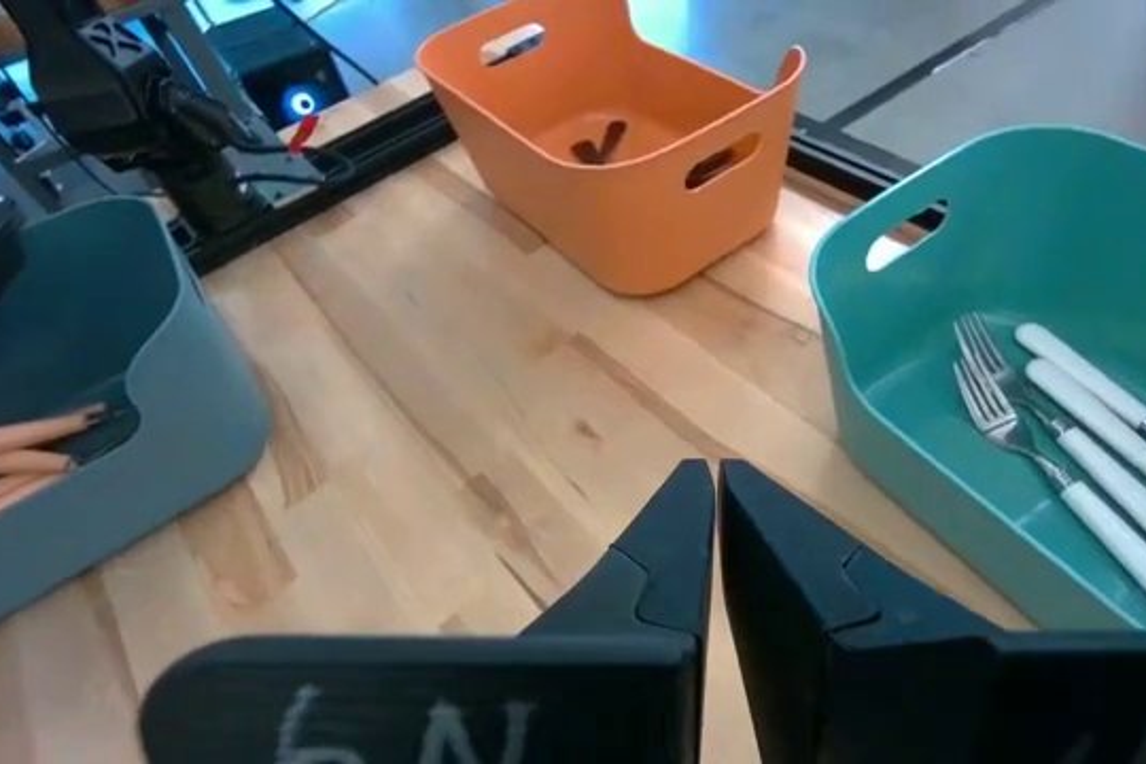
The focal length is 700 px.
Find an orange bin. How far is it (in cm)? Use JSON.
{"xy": [610, 109], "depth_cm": 63.4}
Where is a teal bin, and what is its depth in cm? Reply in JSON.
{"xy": [1100, 242], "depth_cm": 36.2}
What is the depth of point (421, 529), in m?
0.384
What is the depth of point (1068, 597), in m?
0.261
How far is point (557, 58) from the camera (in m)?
0.595
